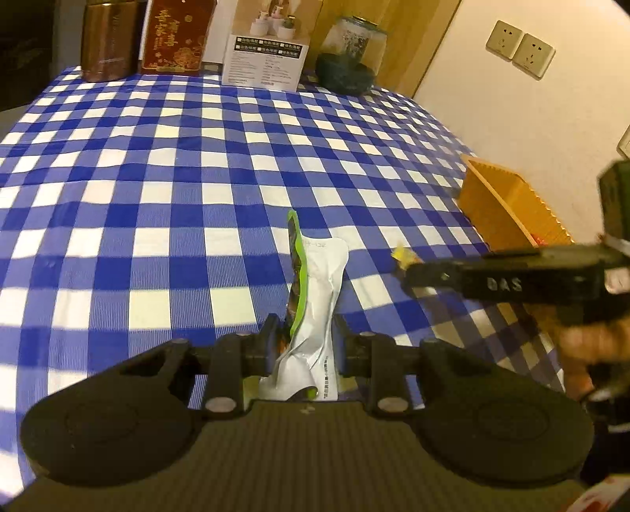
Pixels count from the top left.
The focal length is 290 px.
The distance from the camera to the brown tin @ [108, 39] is 28.2 centimetres.
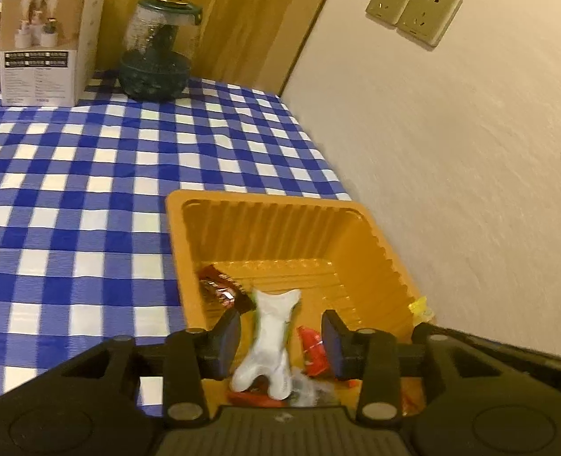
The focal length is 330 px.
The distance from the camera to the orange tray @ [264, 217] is 30.8 centimetres.
